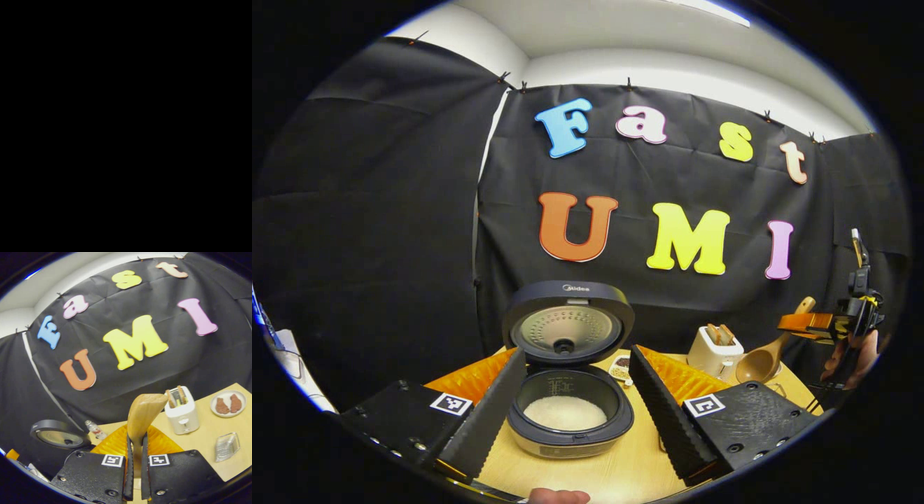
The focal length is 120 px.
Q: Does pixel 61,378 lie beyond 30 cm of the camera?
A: Yes.
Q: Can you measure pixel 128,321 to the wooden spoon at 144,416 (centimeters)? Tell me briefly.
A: Just about 73.3 cm.
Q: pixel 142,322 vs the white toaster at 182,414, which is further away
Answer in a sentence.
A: Pixel 142,322, it's more distant.
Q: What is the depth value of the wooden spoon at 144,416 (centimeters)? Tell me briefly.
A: About 9.3 cm from the camera.
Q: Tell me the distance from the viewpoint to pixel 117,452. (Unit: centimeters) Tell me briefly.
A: Roughly 7.6 cm.
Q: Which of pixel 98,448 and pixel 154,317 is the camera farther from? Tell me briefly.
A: Pixel 154,317, I'd say.
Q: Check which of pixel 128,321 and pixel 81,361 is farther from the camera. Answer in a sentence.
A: Pixel 81,361 is farther.
